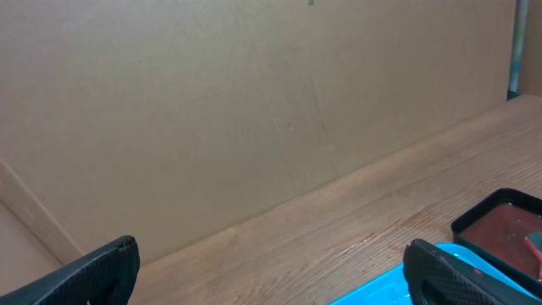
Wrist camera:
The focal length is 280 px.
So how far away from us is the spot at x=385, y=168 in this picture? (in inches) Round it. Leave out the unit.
35
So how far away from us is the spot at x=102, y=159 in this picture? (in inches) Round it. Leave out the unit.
28
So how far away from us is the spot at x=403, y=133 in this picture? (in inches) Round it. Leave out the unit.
36
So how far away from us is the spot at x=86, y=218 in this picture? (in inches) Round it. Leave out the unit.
31
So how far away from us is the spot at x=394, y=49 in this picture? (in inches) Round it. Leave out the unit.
31
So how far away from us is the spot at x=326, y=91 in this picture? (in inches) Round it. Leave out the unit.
31
